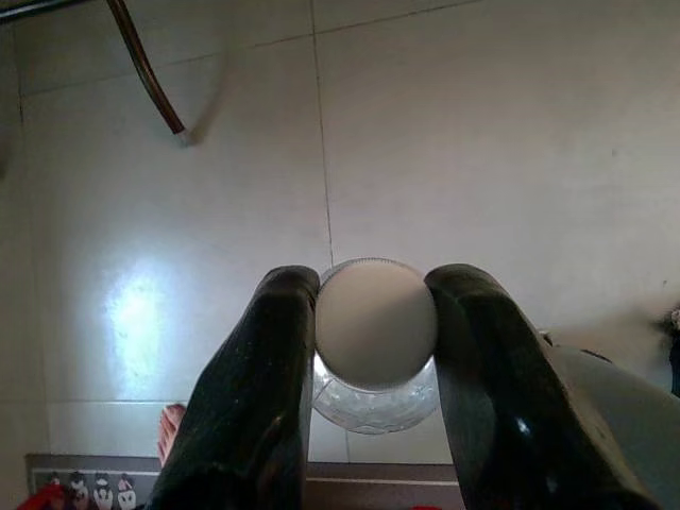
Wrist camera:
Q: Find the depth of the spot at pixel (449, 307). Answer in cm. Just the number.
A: 8.1
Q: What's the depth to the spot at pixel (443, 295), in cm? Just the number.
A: 8.5
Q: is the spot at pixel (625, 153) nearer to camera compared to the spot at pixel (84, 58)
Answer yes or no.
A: Yes.
